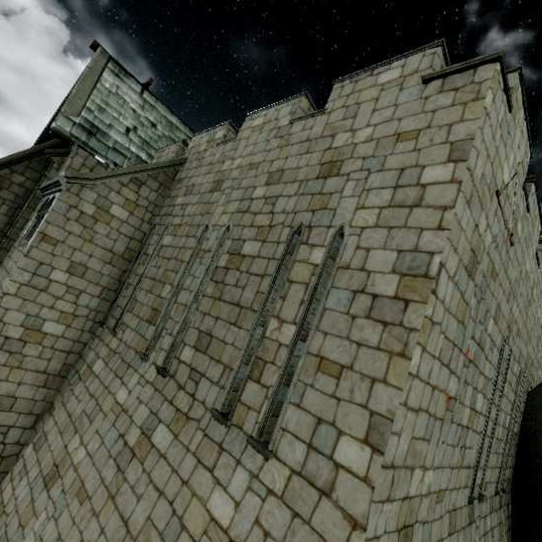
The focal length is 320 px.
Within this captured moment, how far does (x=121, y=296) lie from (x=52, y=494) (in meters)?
5.05

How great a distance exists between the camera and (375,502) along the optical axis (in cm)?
341

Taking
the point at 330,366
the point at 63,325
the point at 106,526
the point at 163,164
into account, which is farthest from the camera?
the point at 163,164

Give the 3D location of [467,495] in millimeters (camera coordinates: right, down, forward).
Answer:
(3915, 4483, 6324)

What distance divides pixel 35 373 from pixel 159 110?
14081mm

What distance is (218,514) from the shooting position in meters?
4.33

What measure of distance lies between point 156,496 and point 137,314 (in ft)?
15.5

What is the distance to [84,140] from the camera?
41.2 ft

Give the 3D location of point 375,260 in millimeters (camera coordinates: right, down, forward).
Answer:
(1520, -154, 4581)

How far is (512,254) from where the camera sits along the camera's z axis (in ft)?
22.3

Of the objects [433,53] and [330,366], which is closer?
[330,366]

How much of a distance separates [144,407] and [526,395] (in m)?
12.3

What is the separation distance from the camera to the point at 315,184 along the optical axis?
6.18m

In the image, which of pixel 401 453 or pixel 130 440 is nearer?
pixel 401 453

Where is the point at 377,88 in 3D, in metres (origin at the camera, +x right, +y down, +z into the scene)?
(2.09, -3.58, 6.16)

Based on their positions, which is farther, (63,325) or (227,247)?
(63,325)

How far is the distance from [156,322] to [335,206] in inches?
204

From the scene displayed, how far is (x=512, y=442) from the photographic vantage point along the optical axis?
9.83 meters

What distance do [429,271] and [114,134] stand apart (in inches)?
573

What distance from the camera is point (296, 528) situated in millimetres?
3704

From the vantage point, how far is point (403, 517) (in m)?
4.03

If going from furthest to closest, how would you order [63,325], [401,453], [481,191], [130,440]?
[63,325] > [130,440] > [481,191] > [401,453]

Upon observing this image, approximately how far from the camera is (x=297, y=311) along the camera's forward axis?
5141 mm
